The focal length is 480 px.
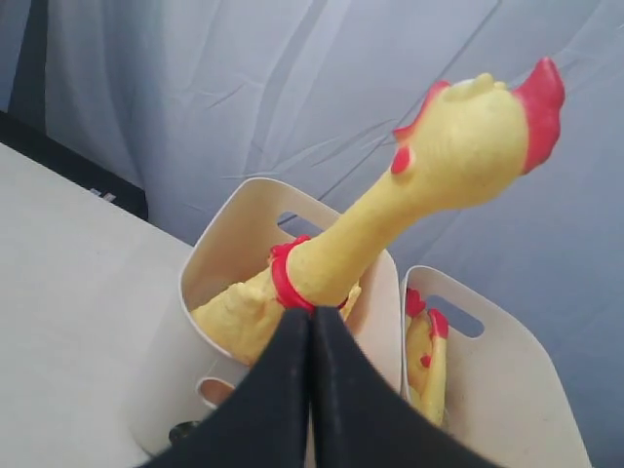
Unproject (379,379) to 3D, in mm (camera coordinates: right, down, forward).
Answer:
(12, 29, 83)

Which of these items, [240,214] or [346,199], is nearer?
[240,214]

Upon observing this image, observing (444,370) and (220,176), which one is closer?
(444,370)

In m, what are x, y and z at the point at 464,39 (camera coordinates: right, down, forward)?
(0.174, -0.196, 0.546)

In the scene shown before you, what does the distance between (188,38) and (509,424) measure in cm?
58.0

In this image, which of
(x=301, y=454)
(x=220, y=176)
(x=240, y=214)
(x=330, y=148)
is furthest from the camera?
(x=220, y=176)

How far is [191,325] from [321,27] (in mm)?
414

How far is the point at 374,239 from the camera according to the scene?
240 millimetres

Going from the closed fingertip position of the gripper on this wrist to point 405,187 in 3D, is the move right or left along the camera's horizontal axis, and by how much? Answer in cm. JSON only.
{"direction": "right", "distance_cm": 4.2}

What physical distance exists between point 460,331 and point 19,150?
71.8 cm

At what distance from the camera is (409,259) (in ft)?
2.275

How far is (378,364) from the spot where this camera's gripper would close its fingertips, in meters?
0.279

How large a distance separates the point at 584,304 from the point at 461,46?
39.5 centimetres

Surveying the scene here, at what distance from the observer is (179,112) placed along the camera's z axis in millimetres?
676

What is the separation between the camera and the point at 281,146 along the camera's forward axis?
2.146 ft

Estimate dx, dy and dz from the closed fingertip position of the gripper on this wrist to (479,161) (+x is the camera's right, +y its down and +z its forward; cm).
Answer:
(6.6, -5.5, 7.4)

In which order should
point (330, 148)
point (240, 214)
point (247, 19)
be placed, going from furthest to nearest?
point (330, 148) > point (247, 19) > point (240, 214)

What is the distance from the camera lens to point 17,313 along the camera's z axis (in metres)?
0.395

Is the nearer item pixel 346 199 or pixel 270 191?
pixel 270 191

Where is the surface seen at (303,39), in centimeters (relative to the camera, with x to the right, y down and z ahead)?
(-0.8, -21.2, 58.6)

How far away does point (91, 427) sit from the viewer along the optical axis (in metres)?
0.356

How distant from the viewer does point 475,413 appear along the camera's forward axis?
0.524 meters

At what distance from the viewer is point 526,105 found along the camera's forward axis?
0.191 meters

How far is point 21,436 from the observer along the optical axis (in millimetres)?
328

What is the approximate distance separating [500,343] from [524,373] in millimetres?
38

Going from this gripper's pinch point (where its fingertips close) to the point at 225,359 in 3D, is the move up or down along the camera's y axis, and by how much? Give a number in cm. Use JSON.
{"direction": "down", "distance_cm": 5.5}

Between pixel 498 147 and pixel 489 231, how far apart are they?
1.613ft
